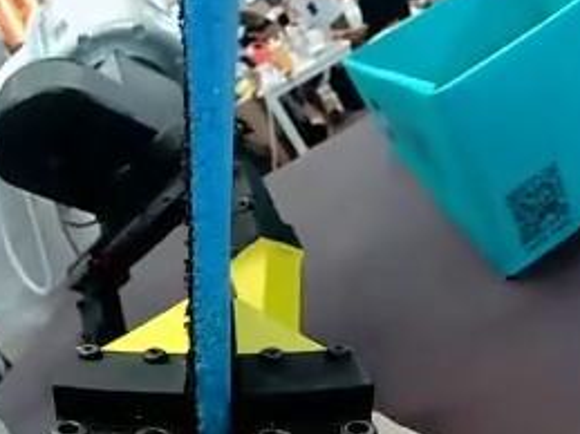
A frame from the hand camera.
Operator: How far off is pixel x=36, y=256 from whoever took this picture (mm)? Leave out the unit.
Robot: 914
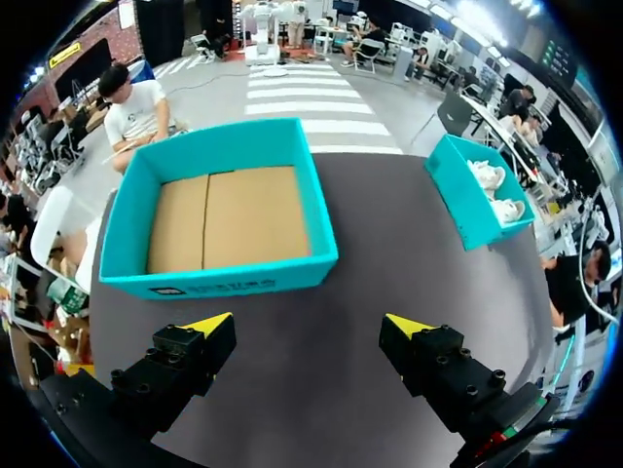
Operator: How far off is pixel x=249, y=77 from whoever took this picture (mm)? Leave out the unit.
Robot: 2310
